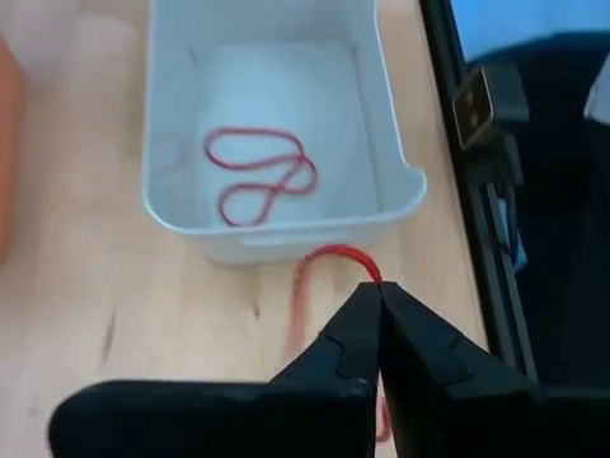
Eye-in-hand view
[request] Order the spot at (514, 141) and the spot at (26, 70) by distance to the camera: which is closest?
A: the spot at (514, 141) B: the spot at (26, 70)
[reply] A: the spot at (514, 141)
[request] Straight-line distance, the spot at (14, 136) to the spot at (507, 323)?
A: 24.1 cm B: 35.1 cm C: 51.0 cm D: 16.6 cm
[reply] B: 35.1 cm
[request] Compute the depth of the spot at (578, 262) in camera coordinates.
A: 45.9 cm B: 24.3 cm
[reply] A: 45.9 cm
